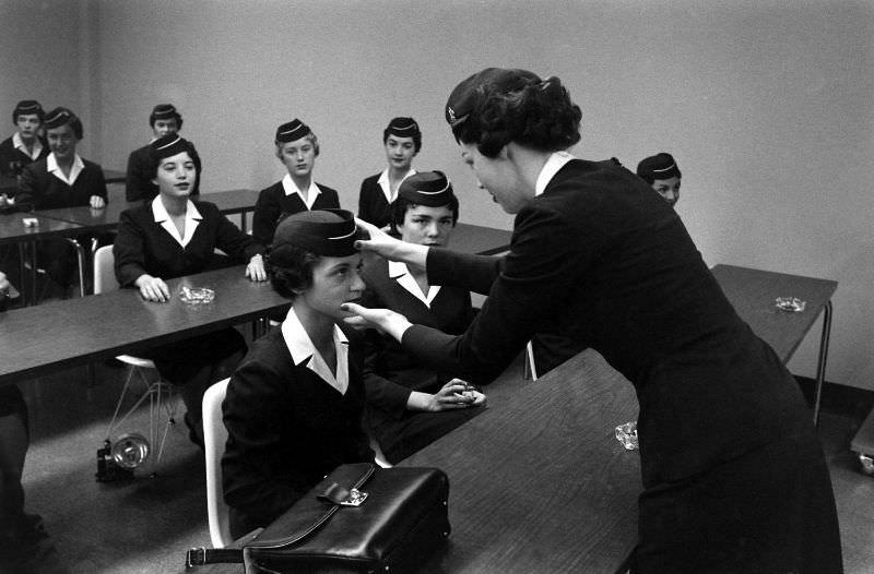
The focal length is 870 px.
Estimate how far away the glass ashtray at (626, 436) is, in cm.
193.5
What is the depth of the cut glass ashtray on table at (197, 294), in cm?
318.6
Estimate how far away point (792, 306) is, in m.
3.465
